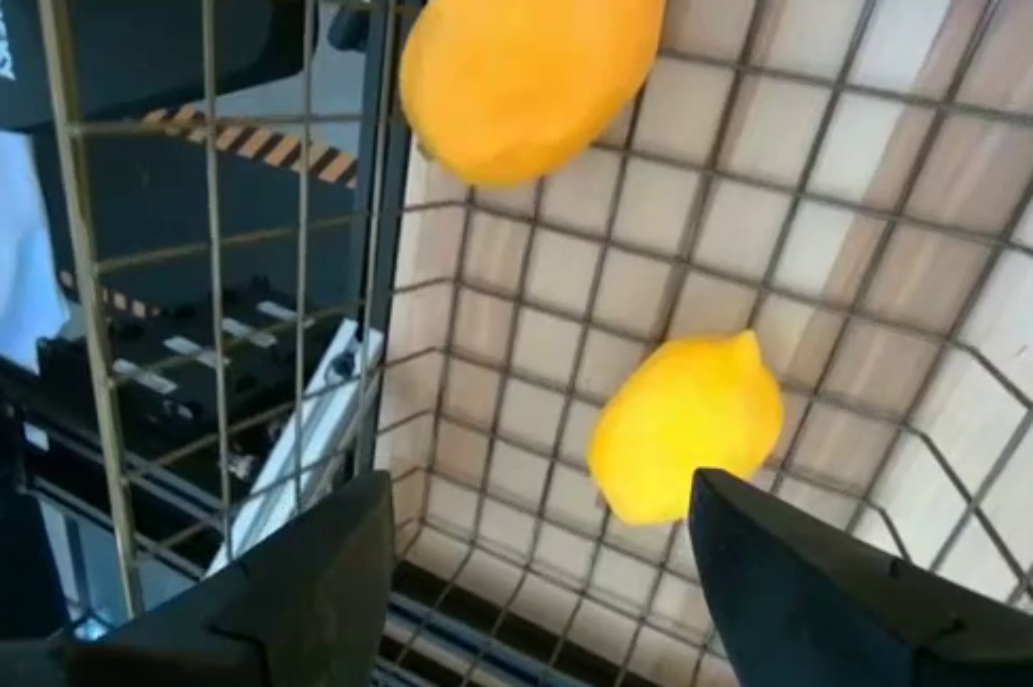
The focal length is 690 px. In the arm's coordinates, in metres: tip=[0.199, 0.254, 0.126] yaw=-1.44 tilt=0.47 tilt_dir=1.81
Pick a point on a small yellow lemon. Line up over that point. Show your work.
Small yellow lemon: pixel (690, 420)
Spot straight below the gripper: (702, 300)
Offset right in the image ≈ 0.007 m
Offset up in the image ≈ -0.022 m
Image right, in the arm's axes = (cos(yaw), sin(yaw)) = (cos(-1.44), sin(-1.44)) = (0.130, -0.991)
Image up, in the arm's axes = (-sin(yaw), cos(yaw)) = (0.991, 0.130)
Move = offset right * image right + offset up * image up = 0.007 * (0.130, -0.991) + (-0.022) * (0.991, 0.130) = (-0.021, -0.010) m
Goal = tip + move = (0.199, 0.254) + (-0.021, -0.010) = (0.178, 0.244) m
Distance to move = sqrt((-0.021)^2 + (-0.010)^2) = 0.023 m
Lined up already (within 0.02 m)? 0.023 >= 0.02, so no
